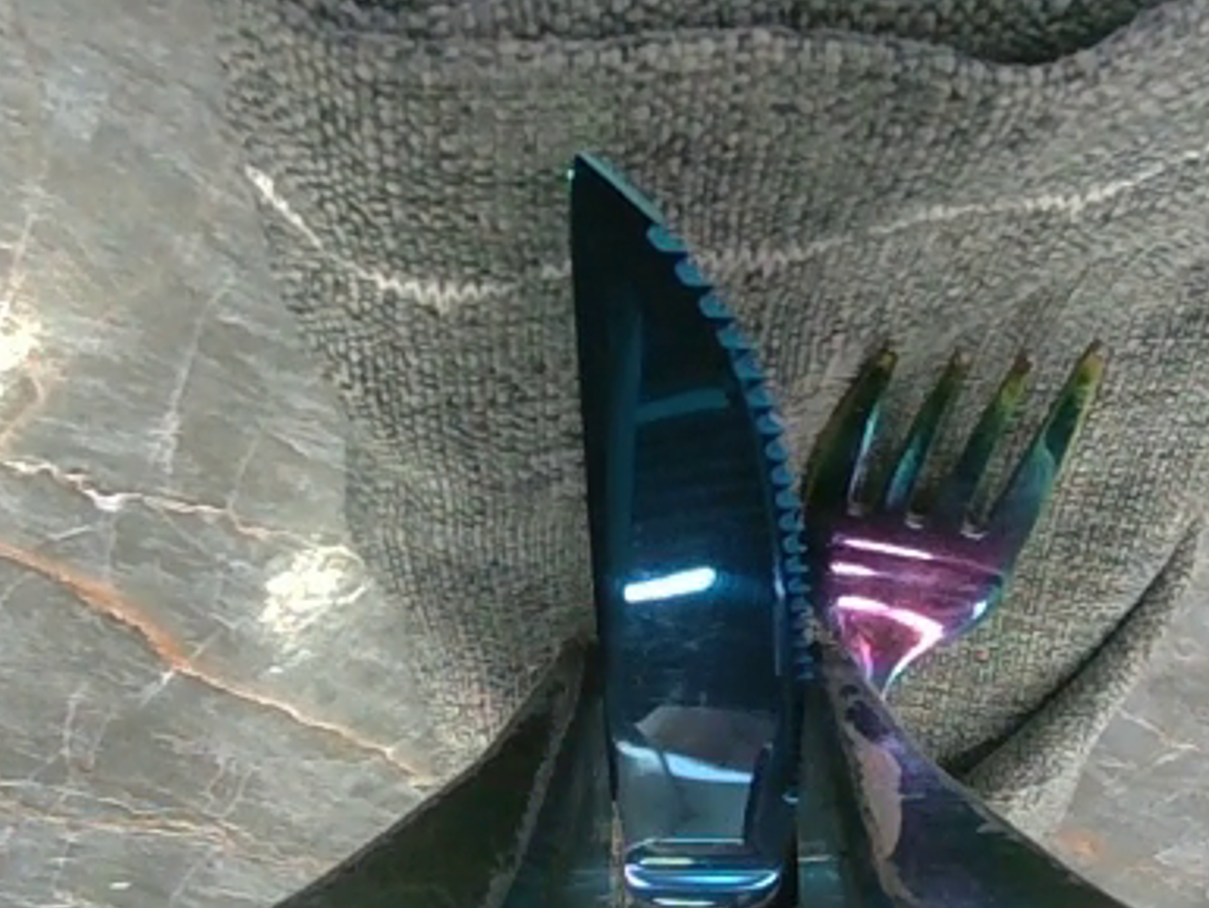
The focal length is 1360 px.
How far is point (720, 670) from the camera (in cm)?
12.9
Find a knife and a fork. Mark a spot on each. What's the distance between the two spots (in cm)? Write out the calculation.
Knife: at (695, 501), depth ≈ 11.9 cm
Fork: at (918, 548), depth ≈ 13.4 cm
Gap in the image plane ≈ 2.2 cm
Depth gap = 13.4 - 11.9 = 1.5 cm
Distance = √(gap in the image plane² + depth gap²) = √(2.2² + 1.5²) = 2.7 cm
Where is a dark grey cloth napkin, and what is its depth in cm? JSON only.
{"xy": [990, 14], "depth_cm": 8.4}
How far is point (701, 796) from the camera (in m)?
0.135
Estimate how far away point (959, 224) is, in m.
0.099
